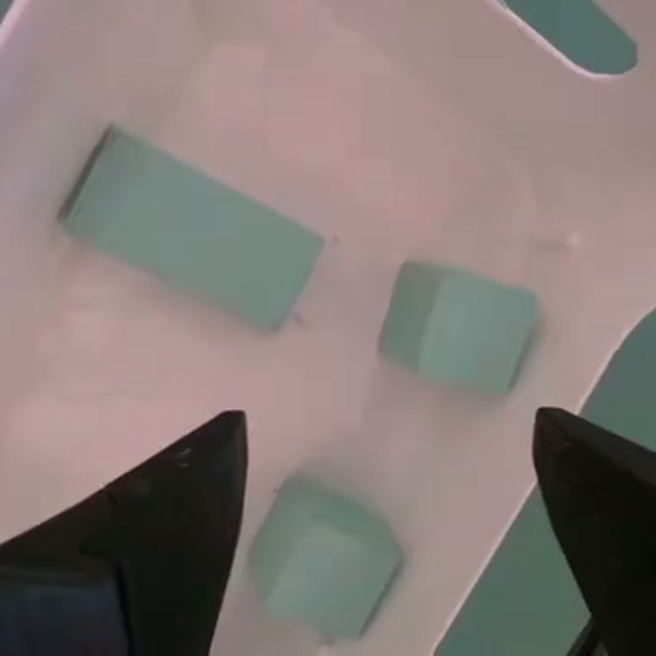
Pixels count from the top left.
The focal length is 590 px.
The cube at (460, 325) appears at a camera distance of 171 millimeters.
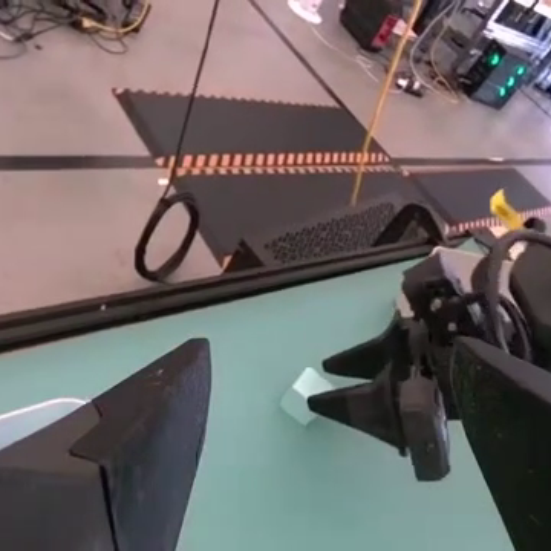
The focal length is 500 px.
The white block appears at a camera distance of 407 millimeters.
